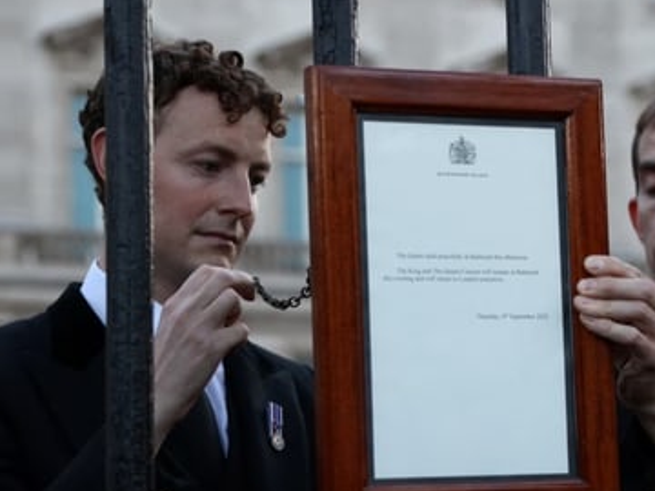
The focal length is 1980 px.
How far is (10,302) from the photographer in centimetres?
2167

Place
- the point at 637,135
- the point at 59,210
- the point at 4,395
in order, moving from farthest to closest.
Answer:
the point at 59,210, the point at 637,135, the point at 4,395

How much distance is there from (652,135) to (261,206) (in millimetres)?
19886

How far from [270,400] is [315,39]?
0.98 metres

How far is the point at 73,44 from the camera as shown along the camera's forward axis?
73.8 ft

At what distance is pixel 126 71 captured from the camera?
1.76 m

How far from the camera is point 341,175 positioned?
1717 mm

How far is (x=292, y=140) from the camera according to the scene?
75.1 ft

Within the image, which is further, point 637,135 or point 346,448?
point 637,135

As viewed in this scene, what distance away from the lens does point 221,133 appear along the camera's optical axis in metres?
2.64

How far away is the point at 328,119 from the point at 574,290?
0.27m

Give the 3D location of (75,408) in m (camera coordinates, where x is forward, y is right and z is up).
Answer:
(2.45, -0.31, -0.20)

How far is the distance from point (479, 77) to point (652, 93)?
23739 mm

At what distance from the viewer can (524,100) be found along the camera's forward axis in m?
1.78

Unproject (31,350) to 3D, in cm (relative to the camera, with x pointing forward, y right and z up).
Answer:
(250, -37, -13)

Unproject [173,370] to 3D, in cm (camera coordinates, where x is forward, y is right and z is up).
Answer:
(188, -15, -12)

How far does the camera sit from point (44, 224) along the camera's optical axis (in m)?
22.0

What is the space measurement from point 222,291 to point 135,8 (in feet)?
0.95

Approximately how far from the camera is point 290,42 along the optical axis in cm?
2365

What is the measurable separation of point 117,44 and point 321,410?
373 millimetres

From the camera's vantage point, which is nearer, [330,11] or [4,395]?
[330,11]

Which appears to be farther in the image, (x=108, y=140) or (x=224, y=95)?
(x=224, y=95)

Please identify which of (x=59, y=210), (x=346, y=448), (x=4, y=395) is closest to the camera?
(x=346, y=448)
